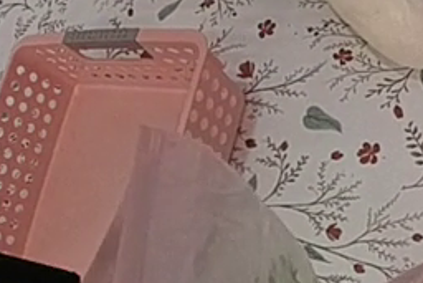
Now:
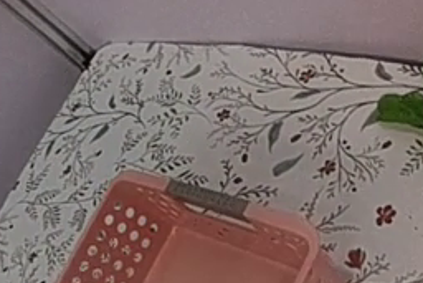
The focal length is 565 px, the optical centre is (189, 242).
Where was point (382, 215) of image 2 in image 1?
[263, 29]
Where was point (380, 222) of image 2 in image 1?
[263, 35]
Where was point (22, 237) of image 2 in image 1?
out of view
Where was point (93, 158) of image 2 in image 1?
out of view
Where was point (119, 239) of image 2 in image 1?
[27, 102]
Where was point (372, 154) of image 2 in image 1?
out of view
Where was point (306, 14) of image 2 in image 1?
out of view
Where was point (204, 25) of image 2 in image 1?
out of view
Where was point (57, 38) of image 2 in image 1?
out of view
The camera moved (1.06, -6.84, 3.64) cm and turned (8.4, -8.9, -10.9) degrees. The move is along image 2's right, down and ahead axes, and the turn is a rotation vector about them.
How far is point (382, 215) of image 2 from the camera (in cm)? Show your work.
Same point in image 1: (263, 29)
Lens distortion: too large to triangulate
Depth ≈ 40.4 cm
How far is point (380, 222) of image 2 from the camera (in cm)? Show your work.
Same point in image 1: (263, 35)
Lens distortion: too large to triangulate
Depth ≈ 40.3 cm
